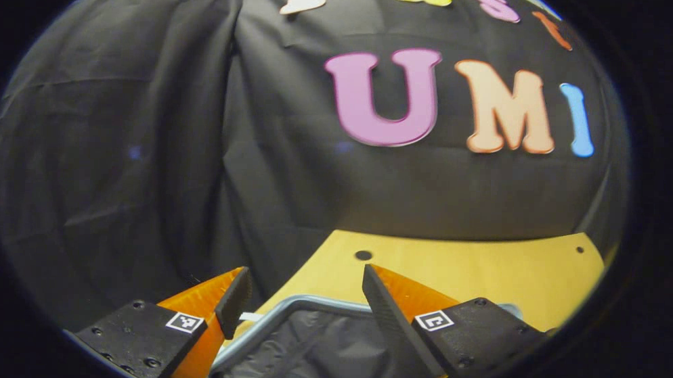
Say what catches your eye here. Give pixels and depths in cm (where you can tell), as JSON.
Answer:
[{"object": "tabletop", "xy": [483, 275]}, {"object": "open suitcase", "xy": [288, 304], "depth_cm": 31.6}]

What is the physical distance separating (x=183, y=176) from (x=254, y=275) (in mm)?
533

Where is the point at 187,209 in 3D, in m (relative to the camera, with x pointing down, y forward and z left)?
(0.082, 0.557, 0.457)

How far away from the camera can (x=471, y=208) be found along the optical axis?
0.570 metres

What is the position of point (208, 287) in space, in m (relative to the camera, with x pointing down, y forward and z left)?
(0.064, 0.093, 0.068)

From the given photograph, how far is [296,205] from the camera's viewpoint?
2.491ft

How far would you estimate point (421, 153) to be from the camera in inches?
22.22

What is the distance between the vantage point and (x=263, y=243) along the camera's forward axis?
0.775m

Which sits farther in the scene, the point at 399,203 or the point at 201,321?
the point at 399,203

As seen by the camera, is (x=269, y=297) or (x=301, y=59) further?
(x=269, y=297)

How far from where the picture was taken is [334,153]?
0.642m

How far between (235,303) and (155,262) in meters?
0.624

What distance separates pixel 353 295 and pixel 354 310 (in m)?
0.112

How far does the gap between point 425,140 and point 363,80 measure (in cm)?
25.8

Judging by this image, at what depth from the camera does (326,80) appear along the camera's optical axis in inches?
22.39

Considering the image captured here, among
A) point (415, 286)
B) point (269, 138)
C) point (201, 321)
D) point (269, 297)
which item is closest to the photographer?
point (201, 321)

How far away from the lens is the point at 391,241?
639mm

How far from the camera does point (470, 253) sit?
0.517 meters
